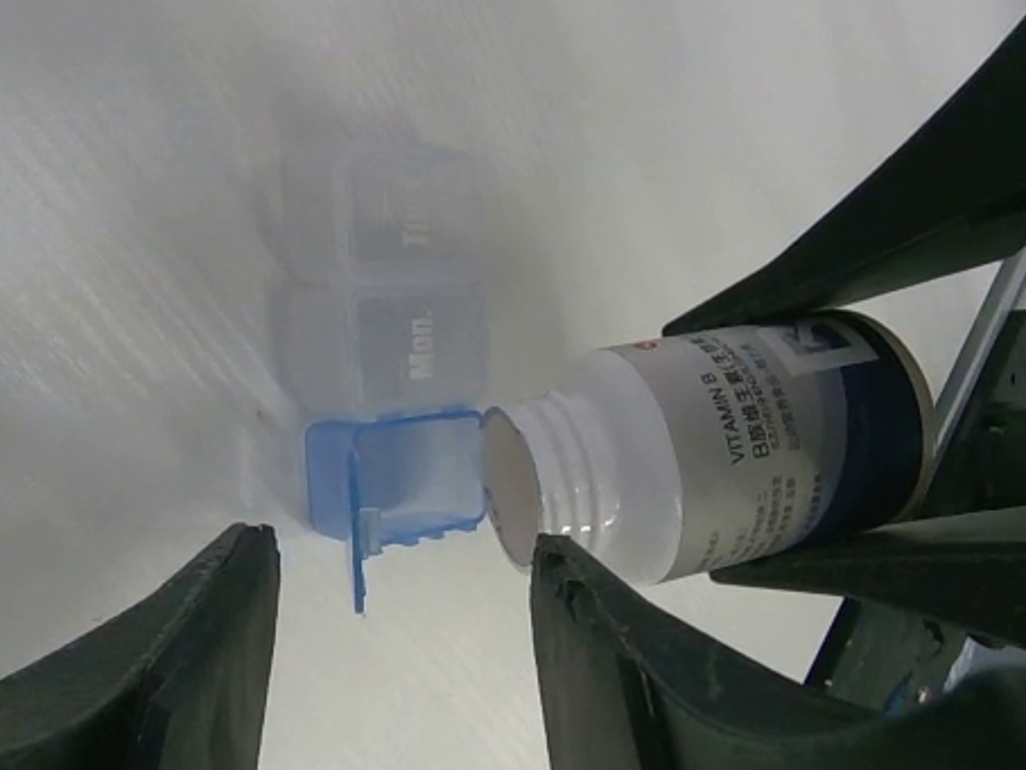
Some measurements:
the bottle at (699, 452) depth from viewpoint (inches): 6
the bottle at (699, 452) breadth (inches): 2
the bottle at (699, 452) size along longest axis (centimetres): 9
